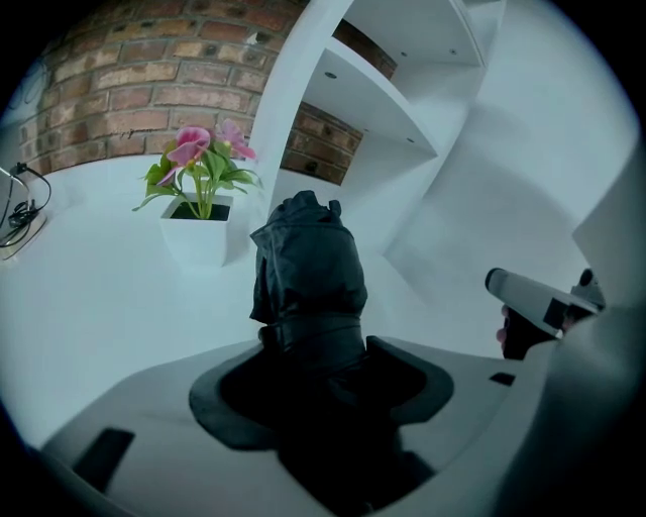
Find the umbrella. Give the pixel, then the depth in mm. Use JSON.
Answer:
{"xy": [309, 272], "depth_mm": 88}

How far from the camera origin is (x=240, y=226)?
161mm

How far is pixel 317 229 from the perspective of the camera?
9.2cm

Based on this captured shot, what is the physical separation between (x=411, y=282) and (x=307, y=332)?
481mm

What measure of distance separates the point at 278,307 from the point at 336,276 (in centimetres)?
4.0

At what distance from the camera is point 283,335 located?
0.270 feet

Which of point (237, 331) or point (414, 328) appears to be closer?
point (237, 331)

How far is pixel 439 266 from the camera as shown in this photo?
38.6cm

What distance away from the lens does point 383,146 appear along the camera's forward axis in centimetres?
30.4

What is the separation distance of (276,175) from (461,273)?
488mm

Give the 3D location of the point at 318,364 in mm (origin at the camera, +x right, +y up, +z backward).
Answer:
(-3, -59, -76)

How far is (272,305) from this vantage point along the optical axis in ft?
0.303

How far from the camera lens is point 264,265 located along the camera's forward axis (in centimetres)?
9.7

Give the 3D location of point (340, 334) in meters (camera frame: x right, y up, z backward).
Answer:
(0.010, -0.044, -0.083)

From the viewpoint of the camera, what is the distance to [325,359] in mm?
77

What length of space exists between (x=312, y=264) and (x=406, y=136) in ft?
0.984

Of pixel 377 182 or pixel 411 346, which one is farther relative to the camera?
pixel 377 182

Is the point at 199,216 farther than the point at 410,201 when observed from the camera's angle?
No
